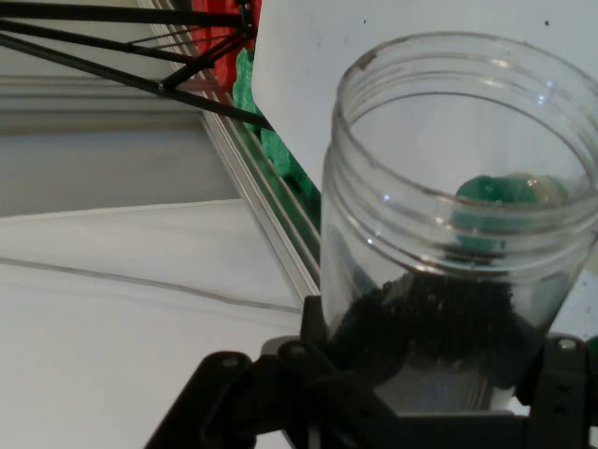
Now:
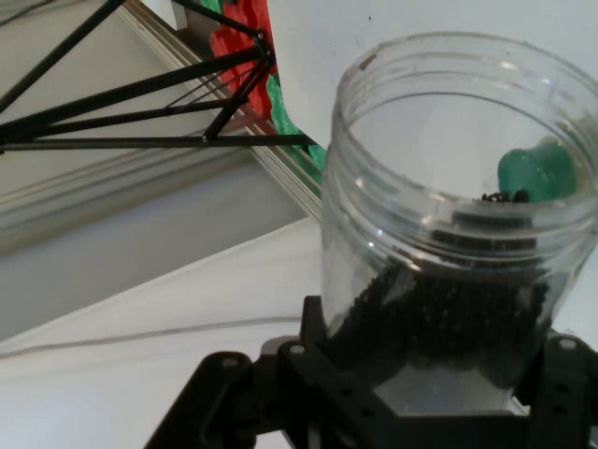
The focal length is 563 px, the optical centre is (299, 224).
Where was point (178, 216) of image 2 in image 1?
[107, 158]
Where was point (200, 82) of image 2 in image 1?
[167, 31]
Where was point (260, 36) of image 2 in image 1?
[246, 6]
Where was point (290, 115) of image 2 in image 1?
[253, 93]
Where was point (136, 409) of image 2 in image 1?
[7, 340]
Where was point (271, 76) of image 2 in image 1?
[245, 49]
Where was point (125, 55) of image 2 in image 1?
out of view
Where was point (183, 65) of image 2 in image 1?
[154, 6]
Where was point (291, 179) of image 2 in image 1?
[235, 156]
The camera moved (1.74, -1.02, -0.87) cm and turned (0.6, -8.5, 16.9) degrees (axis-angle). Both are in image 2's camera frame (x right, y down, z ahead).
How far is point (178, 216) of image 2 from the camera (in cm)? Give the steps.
Same point in image 1: (107, 158)
Lens distortion: small
Corrected for the turn = (107, 158) rotated by (-0.6, 8.5, -16.9) degrees = (186, 211)
Shift in x = 186 − 178 = 8 px, too small to triangulate
Estimated depth ≈ 105.0 cm
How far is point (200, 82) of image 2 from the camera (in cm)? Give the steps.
Same point in image 1: (167, 31)
Lens distortion: small
Corrected for the turn = (167, 31) rotated by (-0.6, 8.5, -16.9) degrees = (204, 76)
Shift in y = 76 − 82 = -6 px, too small to triangulate
Estimated depth ≈ 132.1 cm
